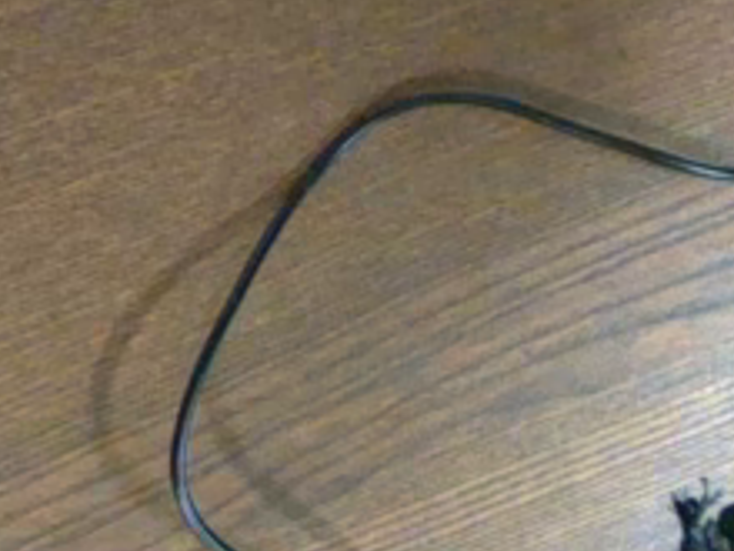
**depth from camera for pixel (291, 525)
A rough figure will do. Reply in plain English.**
Looks like 11 in.

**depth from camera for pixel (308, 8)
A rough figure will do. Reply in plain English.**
It's 11 in away.

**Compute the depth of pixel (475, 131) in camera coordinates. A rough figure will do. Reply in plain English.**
Maybe 12 in.

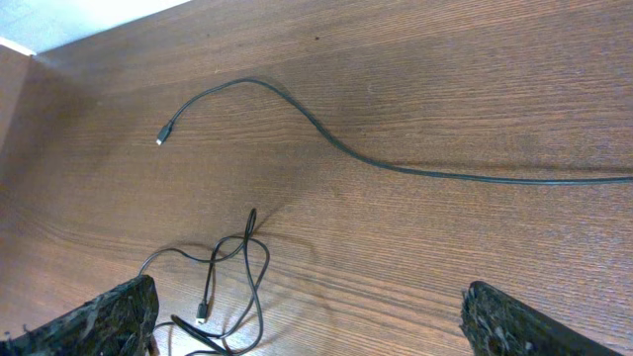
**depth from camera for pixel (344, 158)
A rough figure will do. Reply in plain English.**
Looks like 13 in.

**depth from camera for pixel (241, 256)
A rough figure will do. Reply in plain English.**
It's 14 in away.

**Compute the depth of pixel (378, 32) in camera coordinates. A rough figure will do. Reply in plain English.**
Maybe 14 in.

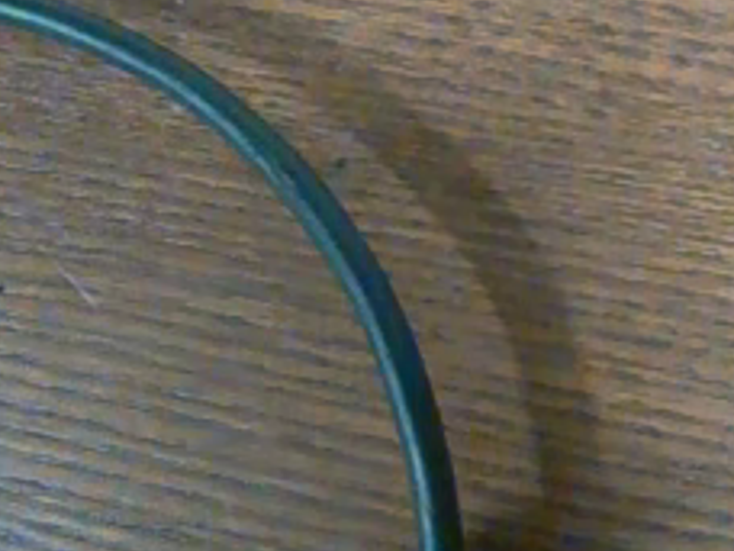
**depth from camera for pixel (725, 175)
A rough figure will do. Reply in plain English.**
Looks like 4 in.

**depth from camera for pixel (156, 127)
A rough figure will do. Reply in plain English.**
It's 4 in away.

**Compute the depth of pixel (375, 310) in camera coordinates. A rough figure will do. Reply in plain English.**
Maybe 4 in.

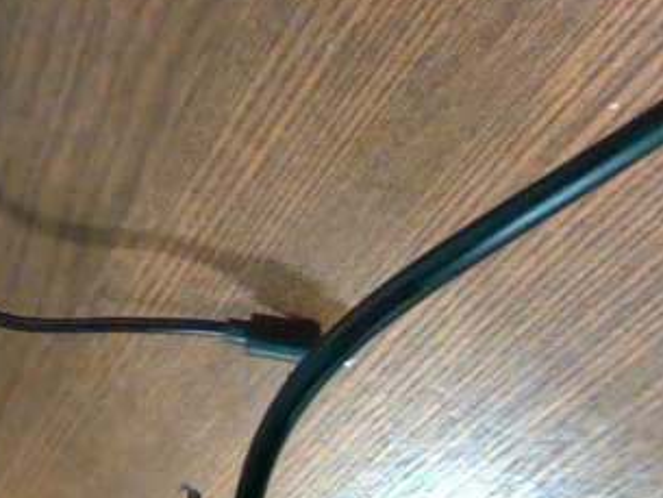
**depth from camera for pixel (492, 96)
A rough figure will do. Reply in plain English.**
Looks like 5 in.

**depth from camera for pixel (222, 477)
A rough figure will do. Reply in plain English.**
It's 7 in away.

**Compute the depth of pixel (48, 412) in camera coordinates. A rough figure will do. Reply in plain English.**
Maybe 7 in.

